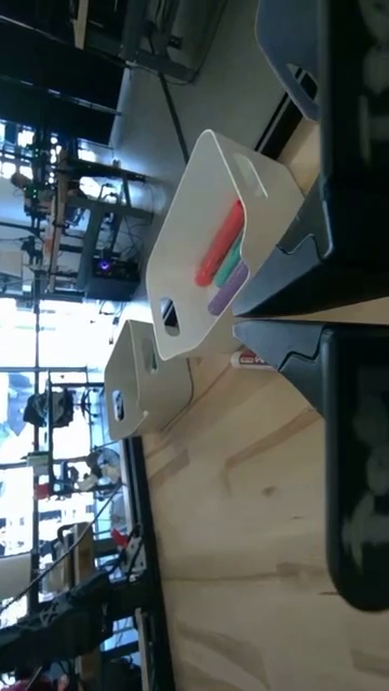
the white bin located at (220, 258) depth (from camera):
0.41 metres.
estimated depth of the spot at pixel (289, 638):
0.31 metres.
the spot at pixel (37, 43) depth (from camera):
3.59 metres.
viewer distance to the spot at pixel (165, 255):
0.43 metres.
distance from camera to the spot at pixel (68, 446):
4.42 metres.
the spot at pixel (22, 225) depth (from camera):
3.76 metres.
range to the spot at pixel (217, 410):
0.43 metres.
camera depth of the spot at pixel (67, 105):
4.07 metres.
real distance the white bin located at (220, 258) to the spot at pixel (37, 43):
4.67 metres.
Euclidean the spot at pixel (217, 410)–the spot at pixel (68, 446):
4.45 metres.
